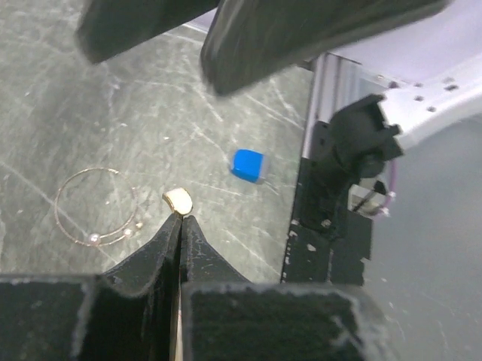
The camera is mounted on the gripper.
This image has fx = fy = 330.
Question: Verify: width of the blue block > 0.07 meters? Return a boolean.
Answer: False

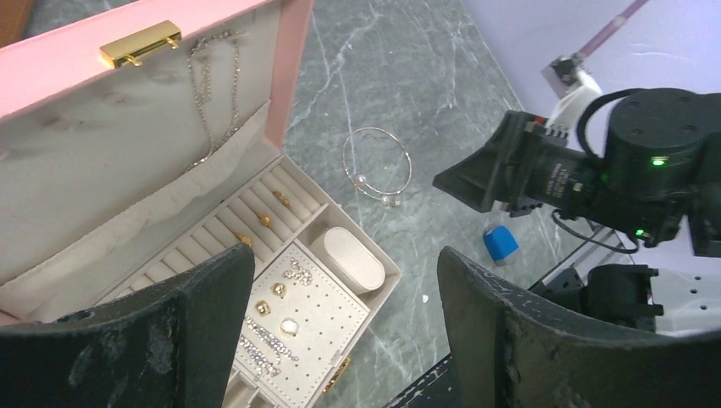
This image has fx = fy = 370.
Question: Verify: width of the lid located at 349,252 > 0.01 meters? Return a boolean.
Answer: True

